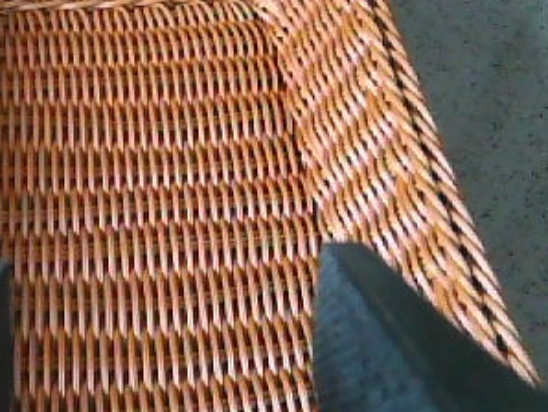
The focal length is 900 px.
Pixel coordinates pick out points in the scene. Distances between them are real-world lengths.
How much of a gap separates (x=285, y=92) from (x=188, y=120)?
0.163 feet

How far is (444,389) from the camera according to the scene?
0.085m

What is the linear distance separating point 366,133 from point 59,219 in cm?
13.0

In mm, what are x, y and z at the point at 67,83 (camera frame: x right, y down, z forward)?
(-96, -56, 409)

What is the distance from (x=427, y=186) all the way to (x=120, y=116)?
144 mm

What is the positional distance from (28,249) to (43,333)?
3.6cm

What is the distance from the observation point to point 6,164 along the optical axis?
1.246 ft

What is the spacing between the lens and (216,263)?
0.369 meters

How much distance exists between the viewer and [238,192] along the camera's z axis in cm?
38.9

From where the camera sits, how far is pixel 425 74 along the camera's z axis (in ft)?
1.495

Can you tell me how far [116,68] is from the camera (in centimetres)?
41.6

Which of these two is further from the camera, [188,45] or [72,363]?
[188,45]

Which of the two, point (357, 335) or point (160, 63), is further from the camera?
point (160, 63)

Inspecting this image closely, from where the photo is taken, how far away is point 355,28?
1.260ft

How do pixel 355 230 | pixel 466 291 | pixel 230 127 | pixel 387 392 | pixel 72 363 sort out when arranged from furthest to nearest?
1. pixel 230 127
2. pixel 355 230
3. pixel 72 363
4. pixel 466 291
5. pixel 387 392

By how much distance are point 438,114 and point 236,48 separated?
10.2cm

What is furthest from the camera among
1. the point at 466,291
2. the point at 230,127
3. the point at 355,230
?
the point at 230,127

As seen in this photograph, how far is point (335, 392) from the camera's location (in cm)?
11.4

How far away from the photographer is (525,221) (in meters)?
0.413

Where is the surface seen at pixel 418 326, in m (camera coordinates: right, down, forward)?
(0.014, 0.012, 0.096)

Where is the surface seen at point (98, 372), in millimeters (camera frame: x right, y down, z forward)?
(-65, 61, 339)

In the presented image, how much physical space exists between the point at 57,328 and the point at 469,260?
0.152 m
